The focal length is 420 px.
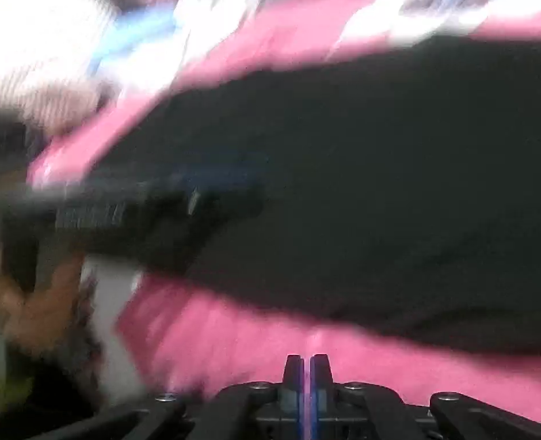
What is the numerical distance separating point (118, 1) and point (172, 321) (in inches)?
48.86

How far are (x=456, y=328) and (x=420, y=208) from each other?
0.213ft

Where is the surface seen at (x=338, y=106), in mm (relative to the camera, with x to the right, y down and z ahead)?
(49, -84, 308)

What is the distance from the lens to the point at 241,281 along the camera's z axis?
0.729ft

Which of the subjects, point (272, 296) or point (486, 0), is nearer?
point (272, 296)

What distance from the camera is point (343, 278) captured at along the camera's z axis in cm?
18.6

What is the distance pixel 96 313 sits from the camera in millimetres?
283

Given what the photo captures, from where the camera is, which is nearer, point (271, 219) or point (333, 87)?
point (271, 219)

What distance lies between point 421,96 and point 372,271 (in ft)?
0.47

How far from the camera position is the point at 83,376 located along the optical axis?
0.27 metres

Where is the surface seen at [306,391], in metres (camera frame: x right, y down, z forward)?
(0.009, 0.043, 0.102)

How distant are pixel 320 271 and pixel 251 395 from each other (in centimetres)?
11.0

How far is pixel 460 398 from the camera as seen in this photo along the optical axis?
0.265ft

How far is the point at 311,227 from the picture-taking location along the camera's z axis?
0.22m

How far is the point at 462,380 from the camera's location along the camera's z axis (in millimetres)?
135

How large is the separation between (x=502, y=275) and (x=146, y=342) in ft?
0.63

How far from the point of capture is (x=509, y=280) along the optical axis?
139 millimetres

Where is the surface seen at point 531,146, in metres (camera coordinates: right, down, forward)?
(0.122, -0.038, 0.175)

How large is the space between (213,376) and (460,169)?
0.15m

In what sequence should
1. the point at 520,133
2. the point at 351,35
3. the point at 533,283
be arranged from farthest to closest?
the point at 351,35
the point at 520,133
the point at 533,283

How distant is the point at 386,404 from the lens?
0.272 ft

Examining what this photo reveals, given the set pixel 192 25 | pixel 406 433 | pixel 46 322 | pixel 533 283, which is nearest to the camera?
pixel 406 433
